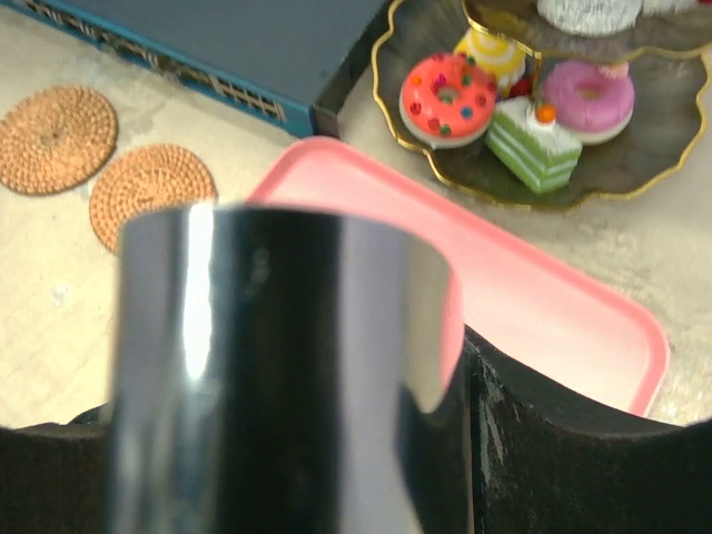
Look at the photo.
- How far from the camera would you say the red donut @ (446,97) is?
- 33.8 cm
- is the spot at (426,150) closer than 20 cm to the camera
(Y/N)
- N
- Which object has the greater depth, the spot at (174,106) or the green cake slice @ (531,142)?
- the spot at (174,106)
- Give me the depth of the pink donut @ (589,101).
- 34.6 cm
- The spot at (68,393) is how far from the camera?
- 33.0 cm
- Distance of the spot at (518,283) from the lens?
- 33.6 cm
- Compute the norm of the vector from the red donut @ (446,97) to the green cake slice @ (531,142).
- 6.6 cm
